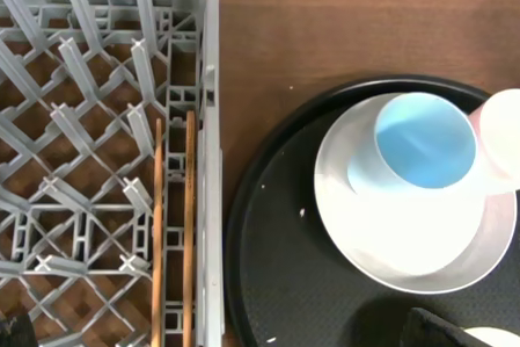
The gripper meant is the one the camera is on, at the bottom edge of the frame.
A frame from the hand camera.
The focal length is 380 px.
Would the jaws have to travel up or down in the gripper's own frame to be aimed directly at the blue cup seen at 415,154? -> For pointing at the blue cup seen at 415,154, the required vertical shift in the tool frame is down.
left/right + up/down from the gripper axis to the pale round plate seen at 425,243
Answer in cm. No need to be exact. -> The alignment correction needed for the pale round plate seen at 425,243 in gripper coordinates is 19 centimetres to the right and 12 centimetres down.
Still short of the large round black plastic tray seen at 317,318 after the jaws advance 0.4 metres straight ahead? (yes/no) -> No.
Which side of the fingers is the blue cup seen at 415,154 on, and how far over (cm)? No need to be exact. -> Looks like 16 centimetres to the right.
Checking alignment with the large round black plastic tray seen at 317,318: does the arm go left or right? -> It's right for the large round black plastic tray seen at 317,318.
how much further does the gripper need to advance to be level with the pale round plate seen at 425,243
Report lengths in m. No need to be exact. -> Estimated 0.22 metres.
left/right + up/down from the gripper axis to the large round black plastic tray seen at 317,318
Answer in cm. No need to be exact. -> In the gripper's own frame, pointing the fingers straight at the large round black plastic tray seen at 317,318 calls for a shift of 8 centimetres to the right and 16 centimetres down.
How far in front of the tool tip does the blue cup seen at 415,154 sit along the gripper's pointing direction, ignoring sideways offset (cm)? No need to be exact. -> 22 centimetres forward.
